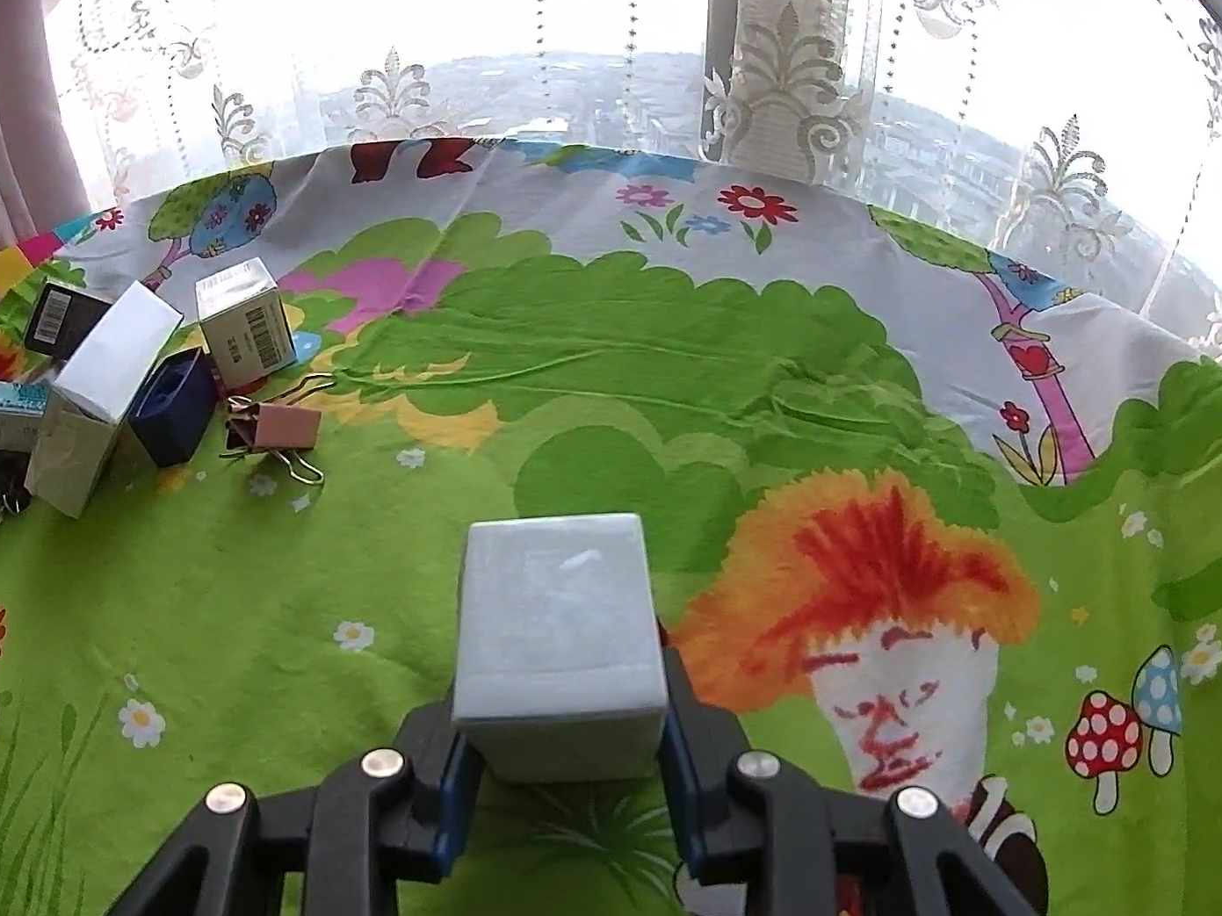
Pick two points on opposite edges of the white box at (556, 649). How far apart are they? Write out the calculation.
Real span ≈ 3.2 cm
Edges: (458, 654), (658, 644)
Span in pixels = √((658 − 458)² + (654 − 644)²) = 200 px
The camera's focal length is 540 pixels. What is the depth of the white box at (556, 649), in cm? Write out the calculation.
Depth = focal length × real span / span in pixels = 540 × 3.2 / 200 = 8.6 cm
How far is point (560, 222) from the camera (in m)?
0.260
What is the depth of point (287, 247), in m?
0.315
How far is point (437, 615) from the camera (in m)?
0.140
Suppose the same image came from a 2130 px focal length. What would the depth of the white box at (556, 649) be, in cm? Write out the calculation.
Depth = focal length × real span / span in pixels = 2130 × 3.2 / 200 = 34.1 cm
